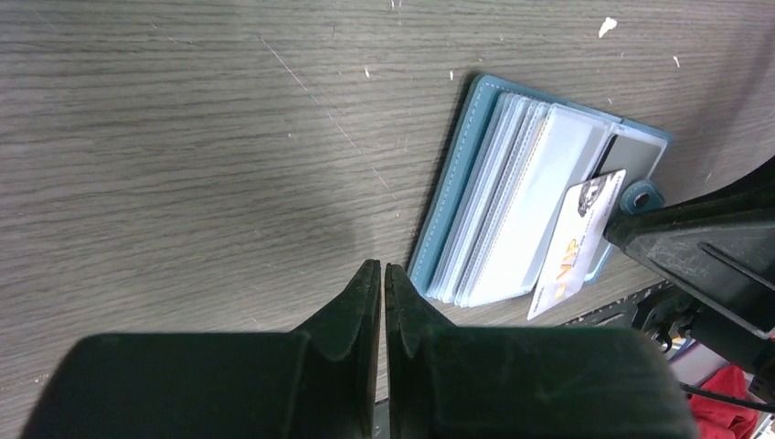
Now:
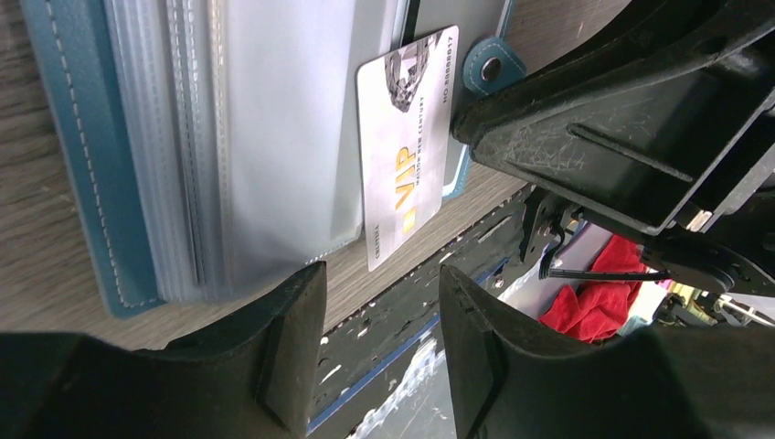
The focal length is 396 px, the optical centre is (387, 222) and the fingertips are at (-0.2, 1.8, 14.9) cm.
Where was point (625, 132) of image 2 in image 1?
[743, 256]
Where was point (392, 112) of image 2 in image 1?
[575, 215]
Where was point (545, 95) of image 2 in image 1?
[683, 220]
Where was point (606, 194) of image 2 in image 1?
[724, 299]
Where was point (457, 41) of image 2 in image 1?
[622, 179]
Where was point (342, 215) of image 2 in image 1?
[530, 273]
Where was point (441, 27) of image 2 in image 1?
[616, 170]
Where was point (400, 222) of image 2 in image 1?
[555, 290]
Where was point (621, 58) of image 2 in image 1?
[744, 206]
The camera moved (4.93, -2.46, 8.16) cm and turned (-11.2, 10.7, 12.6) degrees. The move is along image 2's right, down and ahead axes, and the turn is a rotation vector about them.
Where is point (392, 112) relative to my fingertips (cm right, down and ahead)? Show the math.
Same point in image 1: (575, 215)
Lens distortion: small
Without the rotation = (575, 215) rotated by (11.2, -10.7, -12.6) degrees = (481, 108)
Shift in x = 481 - 392 = 89 px
Pixels from centre = 481 - 387 = 94 px
Depth = (focal length * move right - pixels from centre * move ahead) / shift = (396 * 4.93 - 94 * 8.16) / 89 = (1952.28 - 767.04) / 89 = 1185.24 / 89 = 13.3 cm
Right of the camera = (x - centre x) * depth / focal length = (392 - 387) * 13.3 / 396 = 0.2 cm
Down from the camera = (y - centre y) * depth / focal length = (112 - 222) * 13.3 / 396 = -3.7 cm
From the fingertips = (right, down, depth) - fingertips = (0.2, -3.7, 13.3) - (-0.2, 1.8, 14.9) = (0.4, -5.5, -1.6) cm
Would the fingertips close on that exact spot? no
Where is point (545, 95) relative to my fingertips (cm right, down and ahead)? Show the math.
Same point in image 1: (683, 220)
Lens distortion: small, but there's too little parallax to triangulate reliably
Estimated depth ≈ 15.5 cm
Right of the camera = (x - centre x) * depth / focal length = (545 - 387) * 15.5 / 396 = 6.2 cm
Down from the camera = (y - centre y) * depth / focal length = (95 - 222) * 15.5 / 396 = -5.0 cm
From the fingertips = (right, down, depth) - fingertips = (6.2, -5.0, 15.5) - (-0.2, 1.8, 14.9) = (6.4, -6.8, 0.6) cm
Would the fingertips close on that exact spot? no
